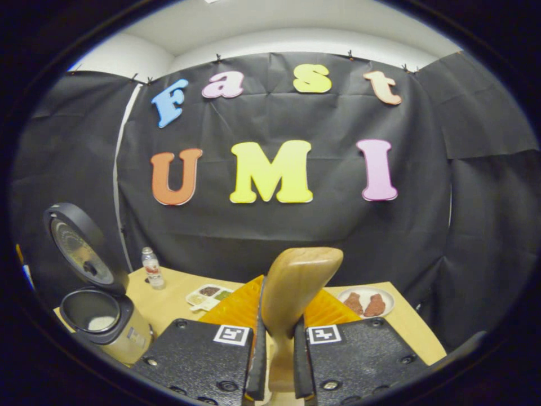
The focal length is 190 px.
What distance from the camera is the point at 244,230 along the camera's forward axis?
77.1cm

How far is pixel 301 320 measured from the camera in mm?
79

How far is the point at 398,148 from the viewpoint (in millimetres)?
647

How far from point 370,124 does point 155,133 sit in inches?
44.14

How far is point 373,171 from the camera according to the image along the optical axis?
678 mm

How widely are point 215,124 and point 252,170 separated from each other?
1.119 feet

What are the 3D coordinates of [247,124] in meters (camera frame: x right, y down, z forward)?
(-0.113, -0.419, 0.787)

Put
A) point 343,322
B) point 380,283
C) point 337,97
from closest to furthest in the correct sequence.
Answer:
point 343,322
point 380,283
point 337,97

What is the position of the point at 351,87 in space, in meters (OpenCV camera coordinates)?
(0.422, -0.702, 0.700)

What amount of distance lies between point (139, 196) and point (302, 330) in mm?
1048

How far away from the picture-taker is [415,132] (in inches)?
24.53

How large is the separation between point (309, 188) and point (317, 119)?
1.223 ft

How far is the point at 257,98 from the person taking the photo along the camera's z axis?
77.5 cm

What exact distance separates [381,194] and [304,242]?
1.332 ft

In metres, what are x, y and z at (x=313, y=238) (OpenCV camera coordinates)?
(0.175, 0.164, 0.724)

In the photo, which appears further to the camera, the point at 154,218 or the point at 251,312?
the point at 154,218

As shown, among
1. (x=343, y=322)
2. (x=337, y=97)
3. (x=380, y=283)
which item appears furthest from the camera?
(x=337, y=97)

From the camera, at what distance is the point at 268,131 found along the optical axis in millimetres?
779

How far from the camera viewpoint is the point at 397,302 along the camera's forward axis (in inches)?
15.67

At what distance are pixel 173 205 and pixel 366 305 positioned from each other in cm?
92.3

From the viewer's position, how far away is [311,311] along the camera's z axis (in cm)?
8.7

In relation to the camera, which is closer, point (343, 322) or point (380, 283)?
point (343, 322)

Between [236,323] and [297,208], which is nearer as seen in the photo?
[236,323]
